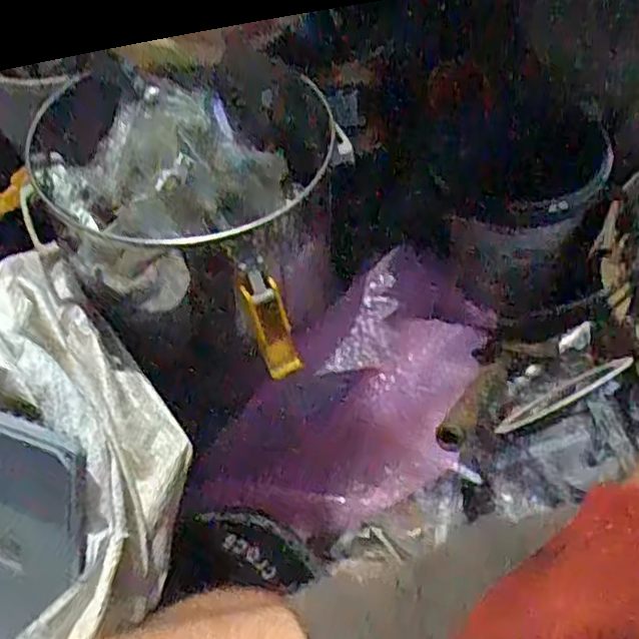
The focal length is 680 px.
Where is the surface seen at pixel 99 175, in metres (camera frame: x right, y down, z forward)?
(-0.216, -0.141, 0.667)

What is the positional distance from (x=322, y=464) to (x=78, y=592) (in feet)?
1.13

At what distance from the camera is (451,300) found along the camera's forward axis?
0.87 meters

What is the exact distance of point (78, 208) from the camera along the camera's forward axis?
63.3cm

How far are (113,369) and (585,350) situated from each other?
0.61 m

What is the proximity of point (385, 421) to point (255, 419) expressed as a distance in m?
0.15

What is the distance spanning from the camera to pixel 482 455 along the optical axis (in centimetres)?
83.4

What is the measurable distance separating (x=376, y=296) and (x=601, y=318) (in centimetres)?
32.0

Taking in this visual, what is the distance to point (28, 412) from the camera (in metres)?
0.54

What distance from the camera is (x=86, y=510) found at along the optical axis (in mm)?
518

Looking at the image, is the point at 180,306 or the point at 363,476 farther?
the point at 363,476

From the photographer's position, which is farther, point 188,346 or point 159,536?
point 188,346

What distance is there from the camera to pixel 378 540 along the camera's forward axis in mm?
793

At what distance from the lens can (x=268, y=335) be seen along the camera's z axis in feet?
1.99

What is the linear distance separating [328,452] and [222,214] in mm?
296

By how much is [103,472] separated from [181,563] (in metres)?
0.24

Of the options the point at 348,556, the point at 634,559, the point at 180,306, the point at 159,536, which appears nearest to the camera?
the point at 634,559

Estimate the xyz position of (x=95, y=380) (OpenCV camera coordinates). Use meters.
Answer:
(-0.204, 0.055, 0.619)

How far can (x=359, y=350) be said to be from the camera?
68.7 cm

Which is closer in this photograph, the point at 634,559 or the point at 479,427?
the point at 634,559

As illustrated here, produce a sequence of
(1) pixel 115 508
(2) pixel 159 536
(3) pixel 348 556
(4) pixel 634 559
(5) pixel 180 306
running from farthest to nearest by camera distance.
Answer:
(3) pixel 348 556 → (5) pixel 180 306 → (2) pixel 159 536 → (1) pixel 115 508 → (4) pixel 634 559

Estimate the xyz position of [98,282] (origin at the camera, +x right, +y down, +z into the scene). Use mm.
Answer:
(-217, -36, 666)

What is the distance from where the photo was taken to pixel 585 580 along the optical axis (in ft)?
0.68
